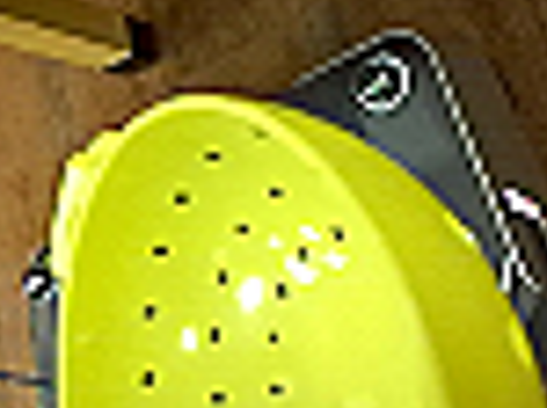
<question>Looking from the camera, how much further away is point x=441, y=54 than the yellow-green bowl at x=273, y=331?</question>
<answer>approximately 403 mm</answer>
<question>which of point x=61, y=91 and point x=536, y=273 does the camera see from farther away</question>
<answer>point x=61, y=91</answer>
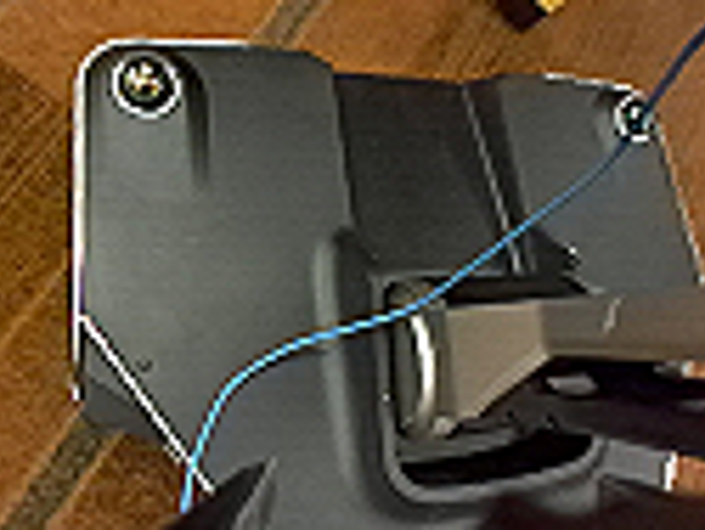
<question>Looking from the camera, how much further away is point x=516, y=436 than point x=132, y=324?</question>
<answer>approximately 87 mm</answer>
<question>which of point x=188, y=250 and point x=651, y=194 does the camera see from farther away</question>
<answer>point x=651, y=194</answer>
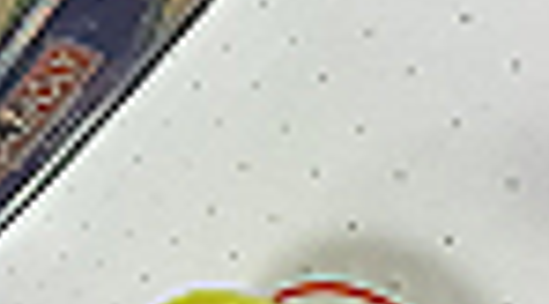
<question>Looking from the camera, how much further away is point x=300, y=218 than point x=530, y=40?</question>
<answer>approximately 50 mm</answer>
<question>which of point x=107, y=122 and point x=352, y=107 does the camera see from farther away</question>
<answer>point x=107, y=122</answer>
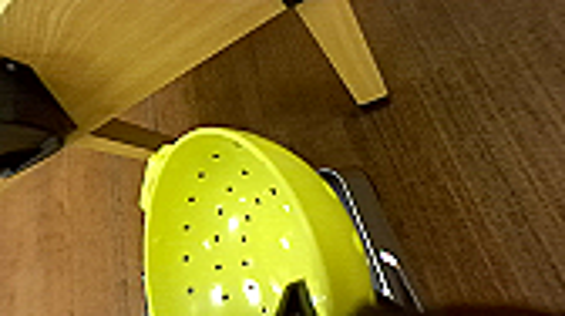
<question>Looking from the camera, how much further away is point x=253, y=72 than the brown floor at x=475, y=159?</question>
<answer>approximately 417 mm</answer>
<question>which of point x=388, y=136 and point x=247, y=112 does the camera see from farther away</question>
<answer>point x=247, y=112</answer>
